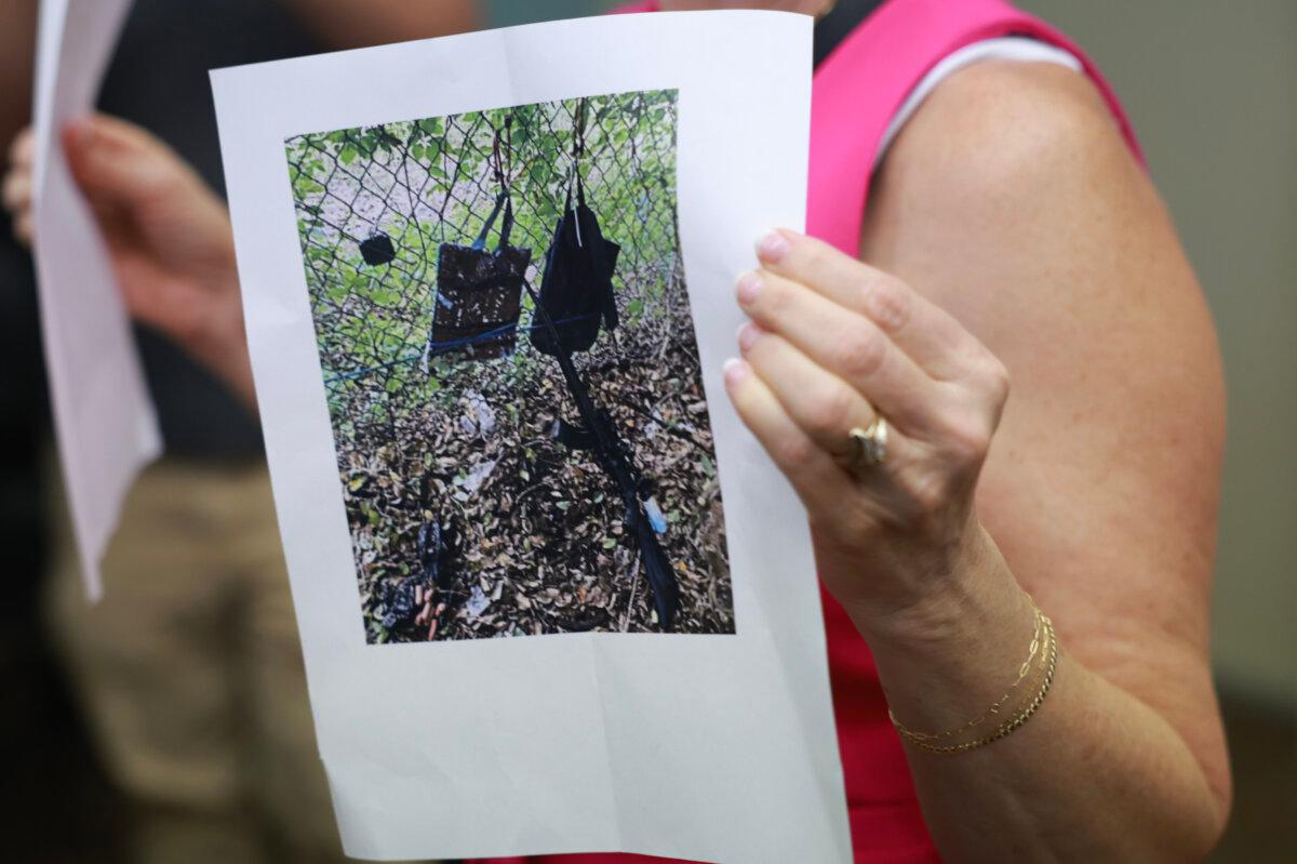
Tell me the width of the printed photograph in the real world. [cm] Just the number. 12.8
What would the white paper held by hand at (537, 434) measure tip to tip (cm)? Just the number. 28.5
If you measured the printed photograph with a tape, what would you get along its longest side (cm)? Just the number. 18.2
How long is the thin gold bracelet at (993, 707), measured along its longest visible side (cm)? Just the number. 5.7
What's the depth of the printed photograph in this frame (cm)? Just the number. 62.6
